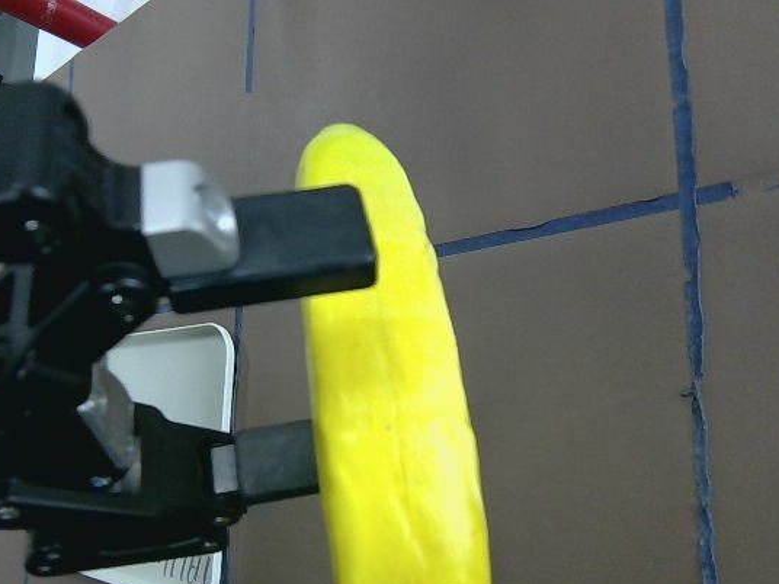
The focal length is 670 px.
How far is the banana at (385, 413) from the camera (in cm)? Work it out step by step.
Real span ≈ 3.7 cm
Opposite edges: (314, 423), (465, 403)
Span in the image = √((465 - 314)² + (423 - 403)²) = 152 px
Distance from the camera = focal length · real span / span in the image = 670 · 3.7 / 152 = 16.3 cm
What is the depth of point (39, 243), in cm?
11.9
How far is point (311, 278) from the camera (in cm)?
13.5
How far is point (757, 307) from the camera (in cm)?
35.3
